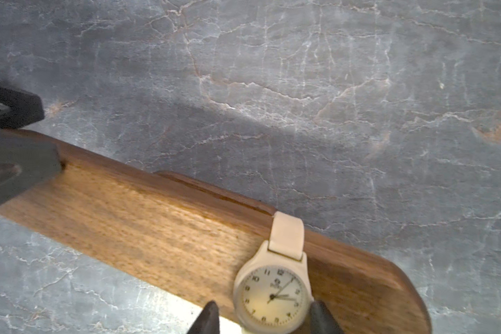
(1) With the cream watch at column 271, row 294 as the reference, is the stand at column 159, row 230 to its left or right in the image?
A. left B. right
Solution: A
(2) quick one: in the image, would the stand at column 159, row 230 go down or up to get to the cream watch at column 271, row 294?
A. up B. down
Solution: B
